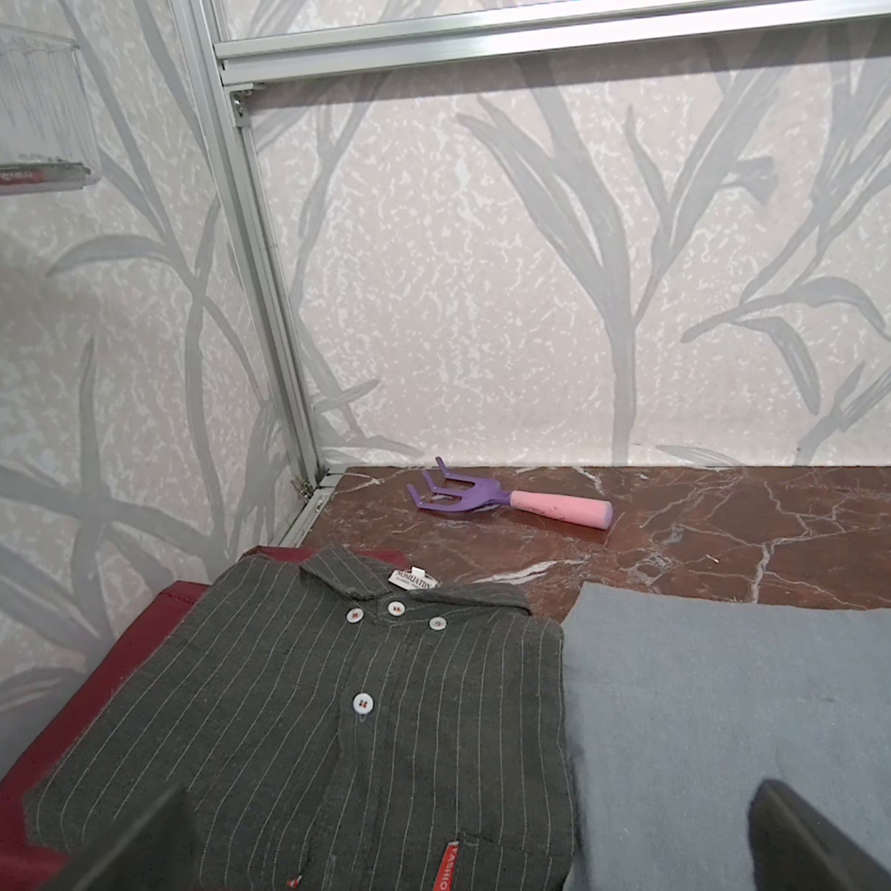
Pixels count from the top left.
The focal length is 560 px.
**Question:** How far must the arm move sideways so the gripper is aligned with the light grey shirt @ (888, 734)?
**Answer:** 26.3 cm right to line up with the light grey shirt @ (888, 734).

**Question:** How far ahead of the fingertips is the light grey shirt @ (888, 734), measured along the gripper's pointing direction?
**Answer:** Looks like 18.6 cm.

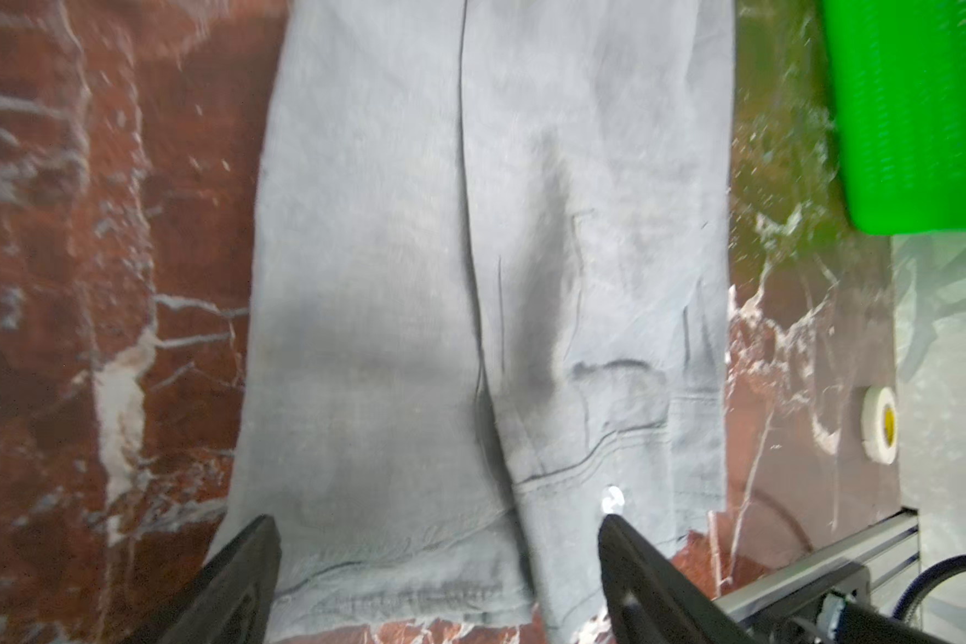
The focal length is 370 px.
**Question:** How far must the arm move sideways so the gripper is aligned with the light grey shirt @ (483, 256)?
**Answer:** 1.9 cm right to line up with the light grey shirt.

**Question:** How far ahead of the fingertips is the light grey shirt, measured along the gripper's pointing direction?
**Answer:** Looks like 7.8 cm.

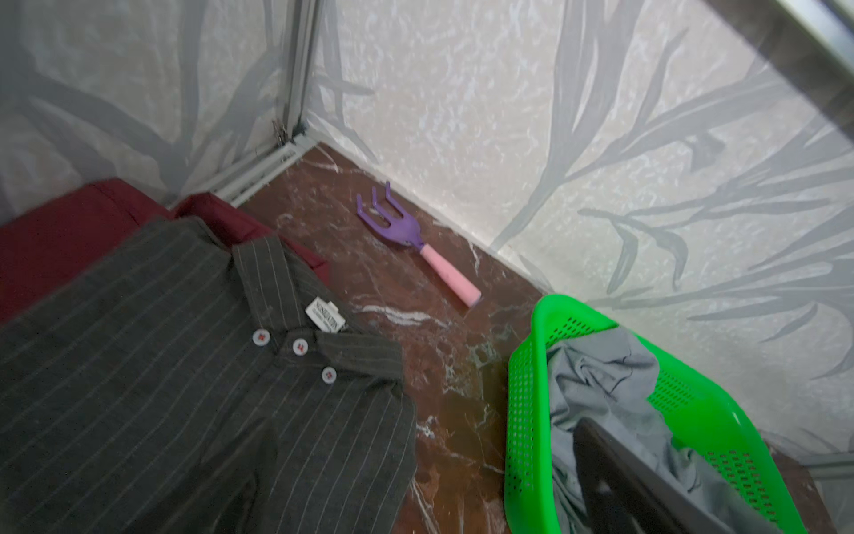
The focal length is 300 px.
**Question:** How far must the arm move sideways so the gripper is aligned with the dark grey pinstriped shirt @ (161, 370)?
**Answer:** 16.0 cm left to line up with the dark grey pinstriped shirt @ (161, 370).

**Question:** How far ahead of the fingertips is the maroon shirt @ (70, 221), measured along the gripper's pointing direction?
**Answer:** Looks like 17.1 cm.

